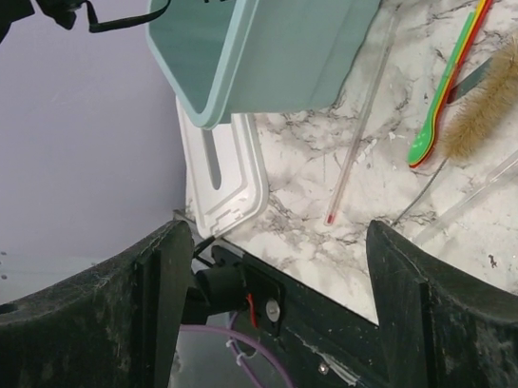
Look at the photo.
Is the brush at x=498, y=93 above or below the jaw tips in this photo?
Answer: above
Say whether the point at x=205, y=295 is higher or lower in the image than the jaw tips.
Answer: lower
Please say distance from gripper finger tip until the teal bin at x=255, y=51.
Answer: 20.2 cm
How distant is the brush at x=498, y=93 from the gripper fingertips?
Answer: 19.5 cm
